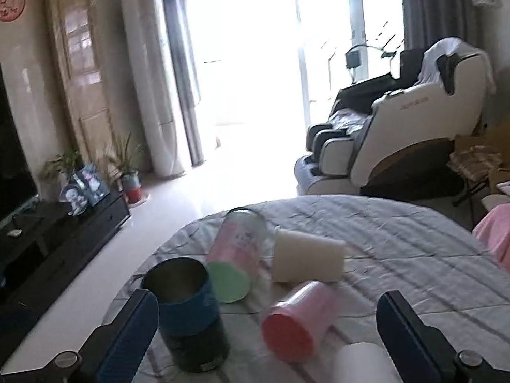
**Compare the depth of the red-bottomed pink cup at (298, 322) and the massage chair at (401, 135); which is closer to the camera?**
the red-bottomed pink cup

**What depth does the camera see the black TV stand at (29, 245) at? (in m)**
1.24 m

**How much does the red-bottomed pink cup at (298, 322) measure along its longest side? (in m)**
0.09 m

